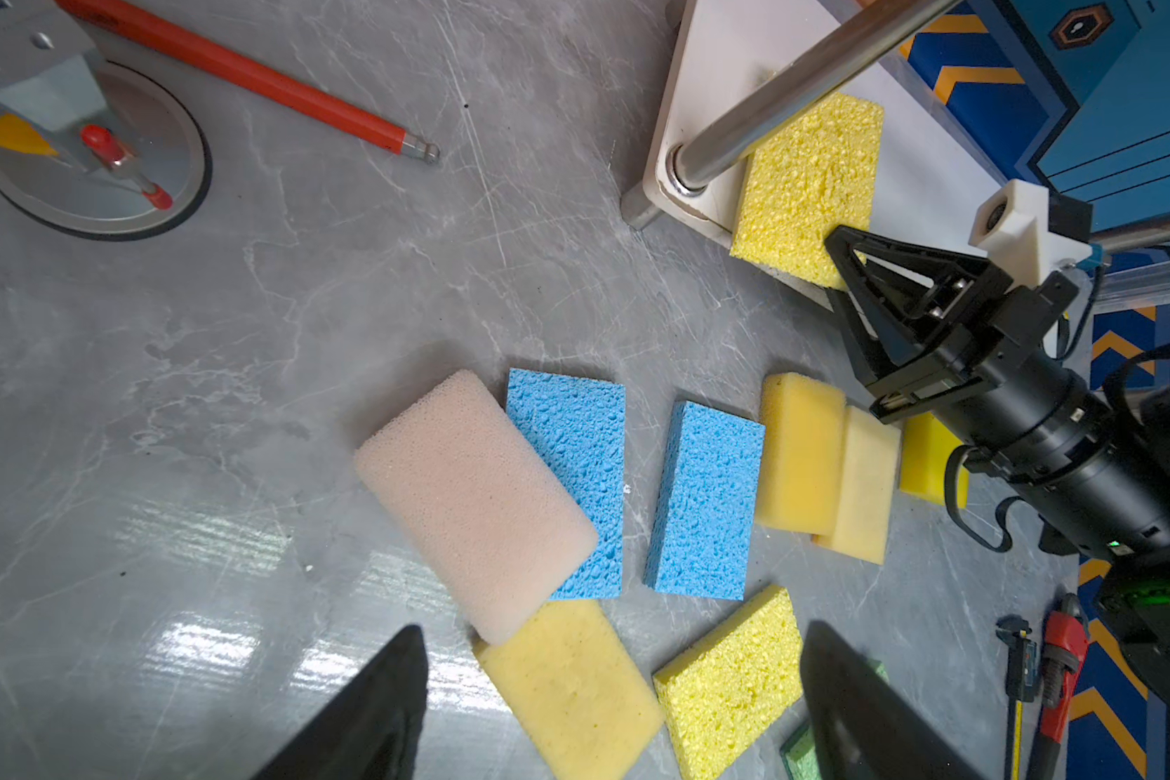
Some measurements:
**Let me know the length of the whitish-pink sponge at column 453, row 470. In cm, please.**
11.0

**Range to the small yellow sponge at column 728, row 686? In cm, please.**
32.9

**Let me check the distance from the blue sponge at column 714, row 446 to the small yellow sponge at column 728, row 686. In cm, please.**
15.5

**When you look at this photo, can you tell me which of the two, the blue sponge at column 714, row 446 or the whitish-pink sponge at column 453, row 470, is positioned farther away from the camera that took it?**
blue sponge

